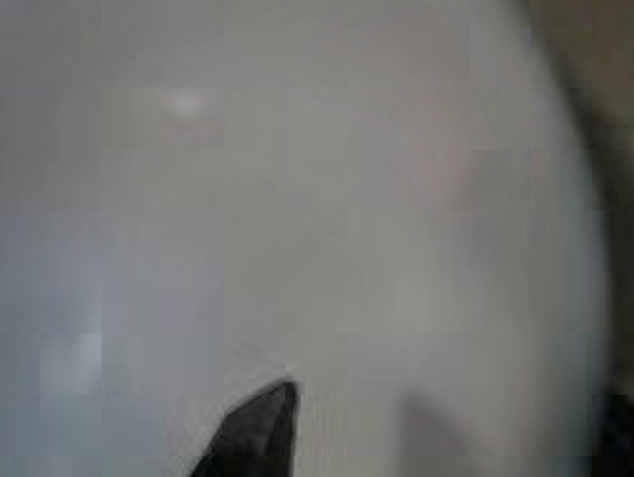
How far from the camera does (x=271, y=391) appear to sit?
8.6 centimetres

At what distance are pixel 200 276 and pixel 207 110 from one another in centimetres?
3.1

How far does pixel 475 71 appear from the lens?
0.345 feet

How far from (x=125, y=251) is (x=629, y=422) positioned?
105mm

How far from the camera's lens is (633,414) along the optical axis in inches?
3.18

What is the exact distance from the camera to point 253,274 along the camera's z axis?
0.476ft

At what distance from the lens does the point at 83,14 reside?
143 millimetres

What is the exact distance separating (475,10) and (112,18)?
6.8 cm

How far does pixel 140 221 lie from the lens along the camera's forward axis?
6.08 inches

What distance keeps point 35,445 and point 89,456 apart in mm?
12

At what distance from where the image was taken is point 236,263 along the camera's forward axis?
0.147 m

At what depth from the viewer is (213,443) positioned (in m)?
0.078

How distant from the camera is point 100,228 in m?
0.156

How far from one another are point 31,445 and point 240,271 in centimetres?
5.5

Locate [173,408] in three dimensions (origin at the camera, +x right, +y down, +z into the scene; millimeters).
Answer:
(-27, 32, 148)

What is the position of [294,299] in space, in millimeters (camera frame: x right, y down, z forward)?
(-4, 11, 140)

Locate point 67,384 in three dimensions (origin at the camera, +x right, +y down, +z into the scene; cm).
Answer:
(-4.9, 2.9, 15.5)
